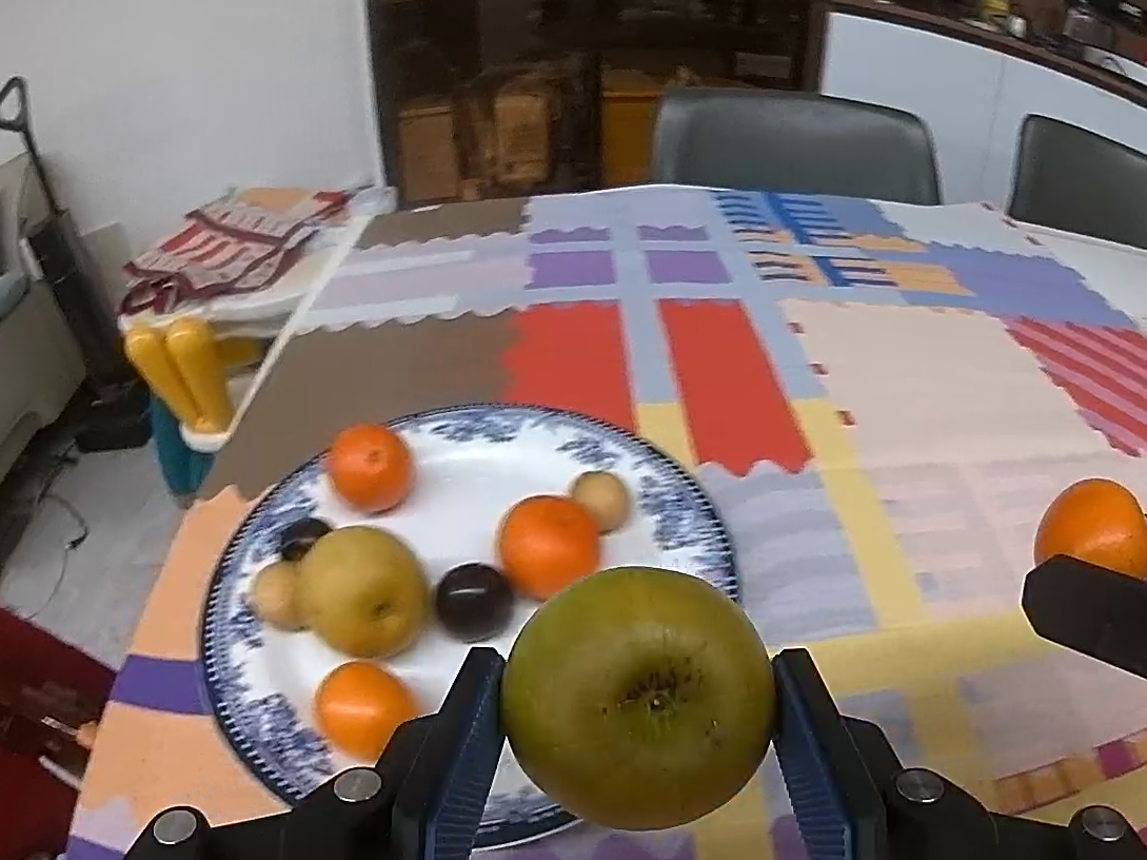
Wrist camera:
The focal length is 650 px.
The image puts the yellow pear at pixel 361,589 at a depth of 204 mm.
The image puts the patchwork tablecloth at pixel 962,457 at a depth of 324 mm.
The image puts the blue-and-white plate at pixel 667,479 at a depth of 287 mm.
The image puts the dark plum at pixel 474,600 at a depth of 224 mm.
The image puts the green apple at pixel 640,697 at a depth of 101 mm.
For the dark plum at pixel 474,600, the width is 30 mm.
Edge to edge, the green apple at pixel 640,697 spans 48 mm.
